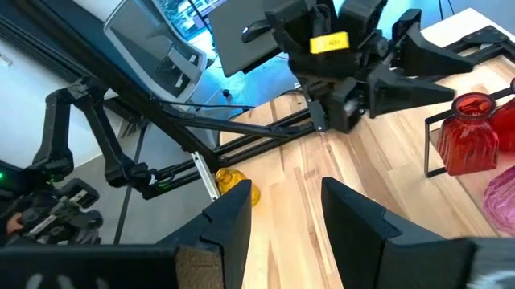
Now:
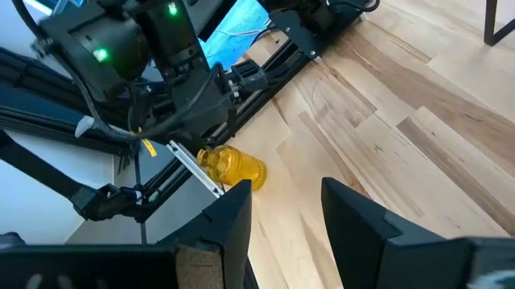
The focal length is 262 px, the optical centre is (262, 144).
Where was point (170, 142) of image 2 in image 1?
[195, 152]
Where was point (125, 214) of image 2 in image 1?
[138, 189]
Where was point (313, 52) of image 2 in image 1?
[320, 128]
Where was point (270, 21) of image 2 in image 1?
[299, 86]
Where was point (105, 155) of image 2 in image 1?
[116, 116]
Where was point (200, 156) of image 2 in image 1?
[219, 174]
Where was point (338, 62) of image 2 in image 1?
[335, 141]
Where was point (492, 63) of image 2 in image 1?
[423, 190]
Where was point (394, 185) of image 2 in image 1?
hidden
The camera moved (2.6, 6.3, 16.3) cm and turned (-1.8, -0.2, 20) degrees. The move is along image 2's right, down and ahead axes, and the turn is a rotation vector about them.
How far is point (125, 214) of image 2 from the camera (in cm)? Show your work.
In image 1: (138, 189)
Lens distortion: small
Without the rotation = (138, 189) rotated by (1.8, 0.2, -20) degrees = (161, 220)
Parallax in x = 161 - 125 = 36 px
Pixels from centre = 161 - 262 = -101 px
Depth = (focal length * move right - pixels from centre * move ahead) / parallax = (262 * 2.6 - (-101) * 16.3) / 36 = (681.2 - (-1646.3)) / 36 = 2327.5 / 36 = 64.7 cm
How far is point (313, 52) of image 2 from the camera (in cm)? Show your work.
In image 1: (320, 128)
Lens distortion: small
Without the rotation = (320, 128) rotated by (1.8, 0.2, -20) degrees = (311, 101)
Parallax in y = 101 - 52 = 49 px
Pixels from centre = 101 - 144 = -43 px
Depth = (focal length * move down - pixels from centre * move ahead) / parallax = (262 * 6.3 - (-43) * 16.3) / 49 = (1650.6 - (-700.9)) / 49 = 2351.5 / 49 = 48.0 cm
